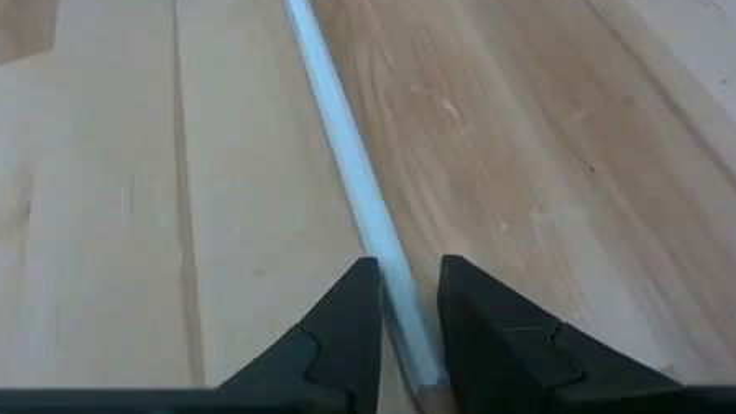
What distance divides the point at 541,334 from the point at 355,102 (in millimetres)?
90

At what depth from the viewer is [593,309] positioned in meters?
0.11

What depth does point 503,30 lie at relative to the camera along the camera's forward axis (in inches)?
5.98

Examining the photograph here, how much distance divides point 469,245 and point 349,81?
0.197 ft

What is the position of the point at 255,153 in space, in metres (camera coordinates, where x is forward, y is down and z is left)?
(0.140, -0.014, 0.030)

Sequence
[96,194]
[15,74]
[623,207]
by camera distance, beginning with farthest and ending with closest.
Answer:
[15,74] > [96,194] > [623,207]

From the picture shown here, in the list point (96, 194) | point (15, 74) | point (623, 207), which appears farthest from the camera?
point (15, 74)

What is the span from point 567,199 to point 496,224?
1.7cm

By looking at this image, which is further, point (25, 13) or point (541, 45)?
point (25, 13)

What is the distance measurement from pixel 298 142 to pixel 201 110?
33 mm

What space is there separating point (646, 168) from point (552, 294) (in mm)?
40

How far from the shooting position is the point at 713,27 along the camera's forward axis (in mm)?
143

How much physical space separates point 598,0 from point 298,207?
106 millimetres

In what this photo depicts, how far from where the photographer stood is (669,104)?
0.432 feet

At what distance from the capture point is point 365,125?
0.14 meters

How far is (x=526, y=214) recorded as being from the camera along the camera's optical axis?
121mm

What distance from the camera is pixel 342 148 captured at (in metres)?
0.14

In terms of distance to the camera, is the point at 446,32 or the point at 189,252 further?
the point at 446,32

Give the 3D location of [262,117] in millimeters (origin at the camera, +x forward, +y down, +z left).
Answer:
(146, -25, 29)

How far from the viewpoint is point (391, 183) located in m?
0.13

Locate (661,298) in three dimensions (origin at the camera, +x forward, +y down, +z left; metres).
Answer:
(0.108, 0.018, -0.059)

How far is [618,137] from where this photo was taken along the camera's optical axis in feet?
0.42

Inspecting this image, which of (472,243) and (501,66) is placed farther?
(501,66)
